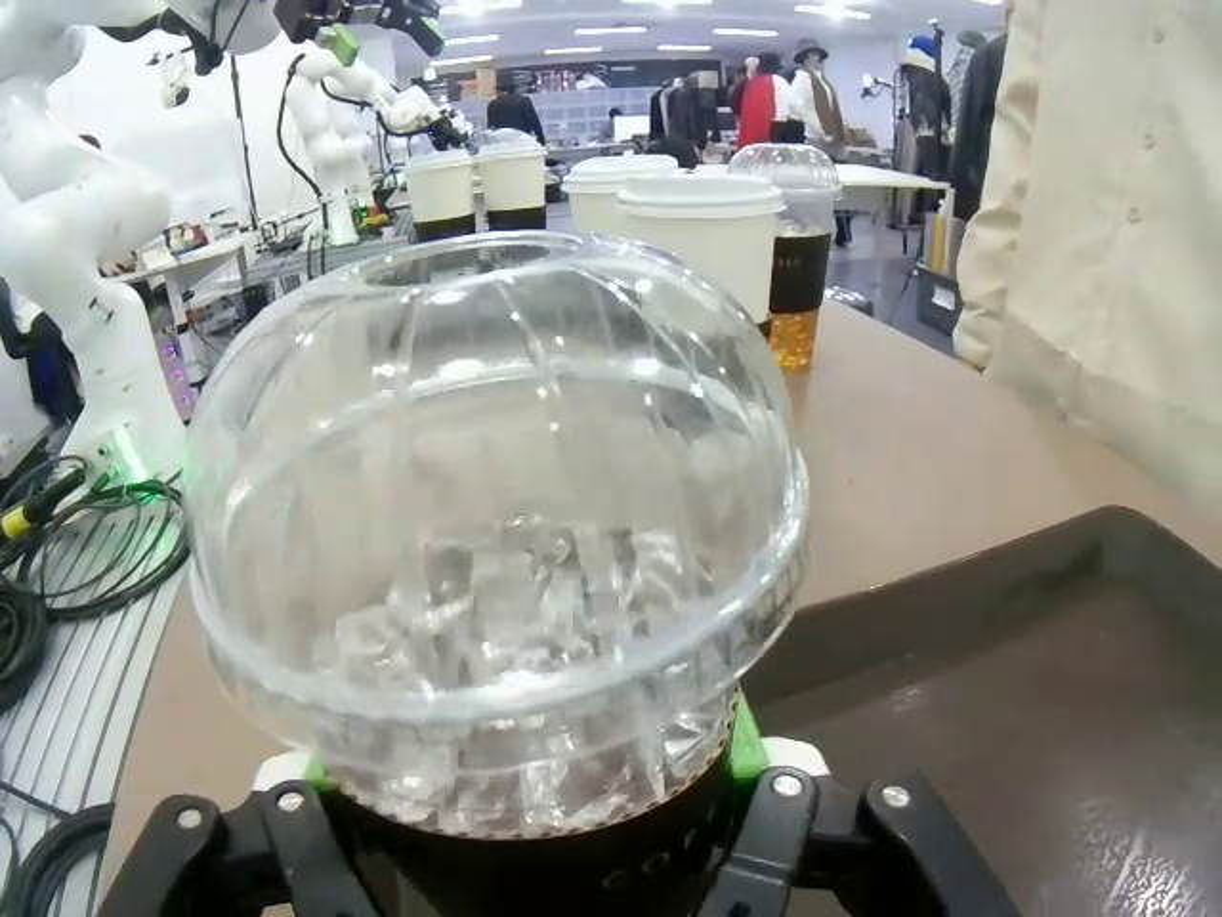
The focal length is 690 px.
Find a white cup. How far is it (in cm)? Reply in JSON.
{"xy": [715, 220], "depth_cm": 31.3}
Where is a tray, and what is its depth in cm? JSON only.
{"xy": [1041, 673], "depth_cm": 23.6}
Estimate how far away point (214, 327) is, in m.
2.465
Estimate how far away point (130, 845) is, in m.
0.189
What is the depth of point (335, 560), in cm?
7.9
